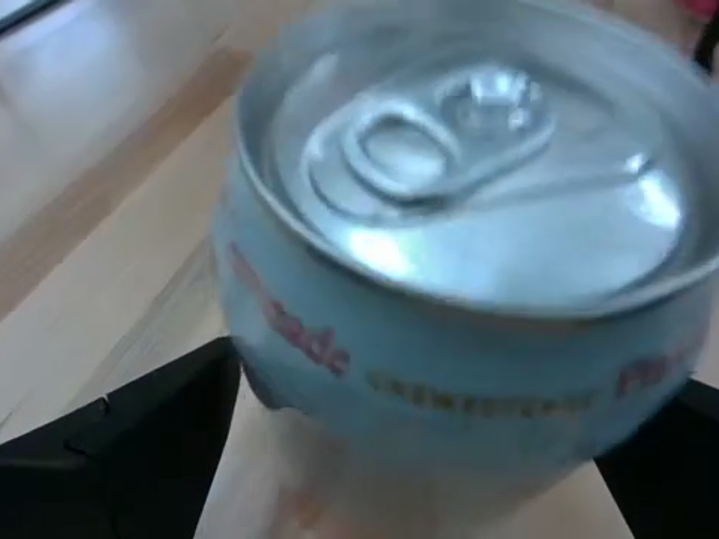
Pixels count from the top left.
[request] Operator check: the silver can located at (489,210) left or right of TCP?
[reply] Right
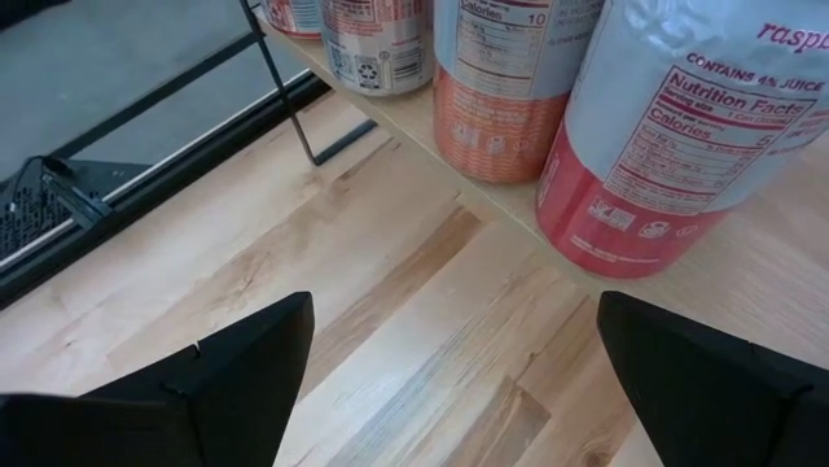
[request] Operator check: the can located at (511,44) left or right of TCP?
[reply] Right
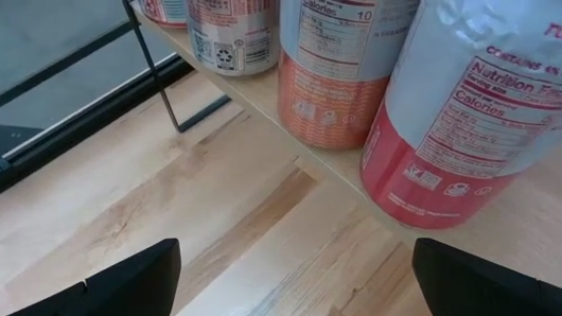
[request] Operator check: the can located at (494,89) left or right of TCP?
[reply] Right
